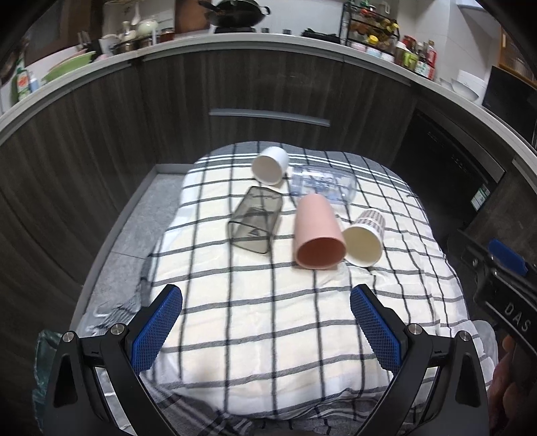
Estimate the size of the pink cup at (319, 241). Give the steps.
True span ~ 12.0 cm
Endpoints: (319, 194), (319, 269)
Apparent span = 269 - 194 = 75 px
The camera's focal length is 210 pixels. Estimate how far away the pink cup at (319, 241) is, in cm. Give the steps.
Depth = focal length * true span / apparent span = 210 * 12.0 / 75 = 33.6 cm
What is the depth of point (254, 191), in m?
0.326
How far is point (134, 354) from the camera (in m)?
0.054
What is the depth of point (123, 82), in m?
0.587
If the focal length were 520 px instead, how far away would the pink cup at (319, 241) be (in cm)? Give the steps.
Depth = focal length * true span / apparent span = 520 * 12.0 / 75 = 83.2 cm
